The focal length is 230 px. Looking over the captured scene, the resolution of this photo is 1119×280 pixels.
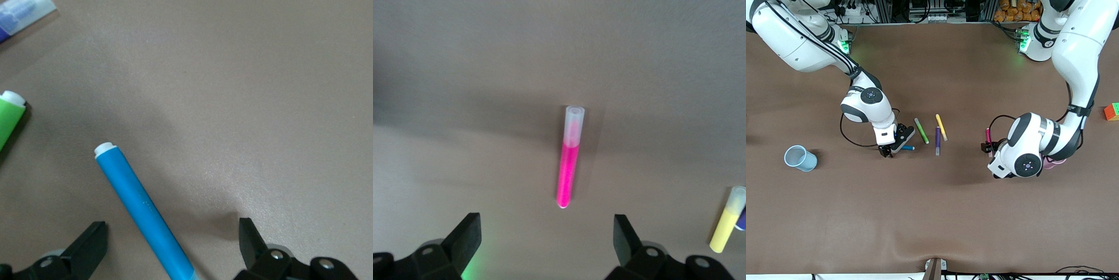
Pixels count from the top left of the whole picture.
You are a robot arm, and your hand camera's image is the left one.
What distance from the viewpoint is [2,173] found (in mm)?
134

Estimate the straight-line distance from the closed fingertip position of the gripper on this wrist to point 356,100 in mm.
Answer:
162

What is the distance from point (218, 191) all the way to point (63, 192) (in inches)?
3.84

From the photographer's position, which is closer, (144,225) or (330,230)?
(144,225)

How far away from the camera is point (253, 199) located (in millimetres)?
150

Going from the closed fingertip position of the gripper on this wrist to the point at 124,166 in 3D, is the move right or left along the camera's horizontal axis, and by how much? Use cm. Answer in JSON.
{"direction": "left", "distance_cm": 2.7}

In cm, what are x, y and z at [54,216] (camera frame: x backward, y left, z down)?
(-13.6, 8.1, 4.6)

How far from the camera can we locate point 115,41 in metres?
0.15

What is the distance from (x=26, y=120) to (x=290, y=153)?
17.2 centimetres

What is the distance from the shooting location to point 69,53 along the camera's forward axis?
144 millimetres

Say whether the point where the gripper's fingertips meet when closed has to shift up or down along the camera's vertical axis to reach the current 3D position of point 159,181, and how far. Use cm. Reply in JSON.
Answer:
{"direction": "up", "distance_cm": 3.4}

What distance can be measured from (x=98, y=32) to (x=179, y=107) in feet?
0.24

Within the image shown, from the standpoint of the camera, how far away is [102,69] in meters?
0.15

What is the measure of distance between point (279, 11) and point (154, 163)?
14.3cm

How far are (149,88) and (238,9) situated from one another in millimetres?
87

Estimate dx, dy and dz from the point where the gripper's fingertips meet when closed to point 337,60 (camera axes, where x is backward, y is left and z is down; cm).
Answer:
(-0.2, -12.2, -11.9)

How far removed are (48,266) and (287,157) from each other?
14.9 centimetres

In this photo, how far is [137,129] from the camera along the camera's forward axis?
5.74 inches

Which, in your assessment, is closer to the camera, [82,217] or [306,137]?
[82,217]

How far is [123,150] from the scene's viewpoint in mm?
144

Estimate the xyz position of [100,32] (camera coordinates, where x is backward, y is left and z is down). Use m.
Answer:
(-0.148, 0.058, -0.071)

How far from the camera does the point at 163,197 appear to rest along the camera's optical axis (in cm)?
14.4

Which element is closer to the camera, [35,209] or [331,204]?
[35,209]

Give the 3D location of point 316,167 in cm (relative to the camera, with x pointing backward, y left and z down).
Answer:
(-15.7, -9.0, 1.9)

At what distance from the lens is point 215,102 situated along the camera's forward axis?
0.15 m
